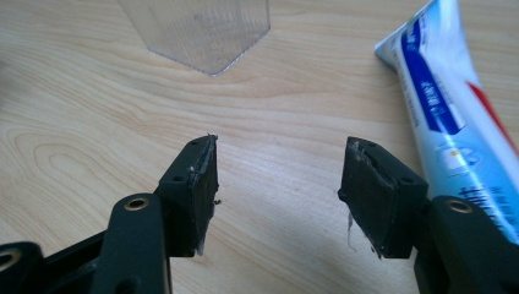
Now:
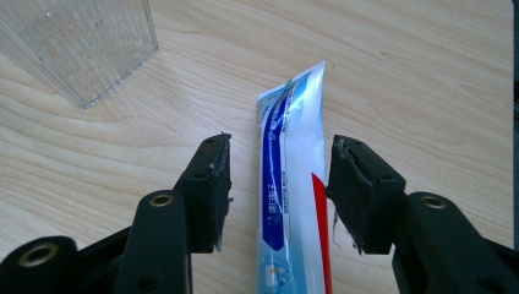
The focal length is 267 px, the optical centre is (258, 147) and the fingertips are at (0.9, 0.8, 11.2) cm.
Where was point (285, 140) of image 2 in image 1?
[427, 52]
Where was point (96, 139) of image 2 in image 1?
[228, 95]
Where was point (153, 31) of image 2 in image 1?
[268, 16]
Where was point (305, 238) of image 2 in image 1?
[482, 127]
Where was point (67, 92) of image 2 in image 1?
[201, 66]
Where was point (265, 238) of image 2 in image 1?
[432, 128]
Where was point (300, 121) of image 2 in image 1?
[440, 35]
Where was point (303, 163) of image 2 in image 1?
[453, 74]
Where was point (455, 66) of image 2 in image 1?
out of view
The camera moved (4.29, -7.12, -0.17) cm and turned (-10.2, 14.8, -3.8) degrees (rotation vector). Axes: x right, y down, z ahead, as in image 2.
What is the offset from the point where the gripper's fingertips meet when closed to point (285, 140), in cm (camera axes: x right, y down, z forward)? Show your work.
In image 1: (427, 52)
Lens distortion: small
With the camera's turn undone = (427, 52) rotated by (10.2, -14.8, 3.8) degrees = (358, 19)
Shift in y = 19 − 140 = -121 px
Pixels from centre = 19 − 147 = -128 px
Depth = (focal length × move down − pixels from centre × move ahead) / shift = (267 × (-7.12) − (-128) × (-0.17)) / (-121) = (-1901.04 − 21.76) / (-121) = -1922.8 / (-121) = 15.9 cm
Right of the camera = (x − centre x) × depth / focal length = (285 − 258) × 15.9 / 267 = 1.6 cm
Down from the camera = (y − centre y) × depth / focal length = (140 − 147) × 15.9 / 267 = -0.4 cm
From the fingertips = (right, down, depth) − fingertips = (1.6, -0.4, 15.9) − (0.9, 0.8, 11.2) = (0.7, -1.2, 4.7) cm
If I closed now, would that point be between the fingertips? no
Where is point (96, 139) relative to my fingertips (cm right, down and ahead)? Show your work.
In image 1: (228, 95)
Lens distortion: small
With the camera's turn undone = (228, 95) rotated by (10.2, -14.8, 3.8) degrees = (156, 33)
Shift in y = 33 − 139 = -106 px
Pixels from centre = 33 − 147 = -114 px
Depth = (focal length × move down − pixels from centre × move ahead) / shift = (267 × (-7.12) − (-114) × (-0.17)) / (-106) = (-1901.04 − 19.38) / (-106) = -1920.42 / (-106) = 18.1 cm
Right of the camera = (x − centre x) × depth / focal length = (96 − 258) × 18.1 / 267 = -11.0 cm
Down from the camera = (y − centre y) × depth / focal length = (139 − 147) × 18.1 / 267 = -0.5 cm
From the fingertips = (right, down, depth) − fingertips = (-11.0, -0.5, 18.1) − (0.9, 0.8, 11.2) = (-11.9, -1.3, 6.9) cm
If I closed now, would that point be between the fingertips? no
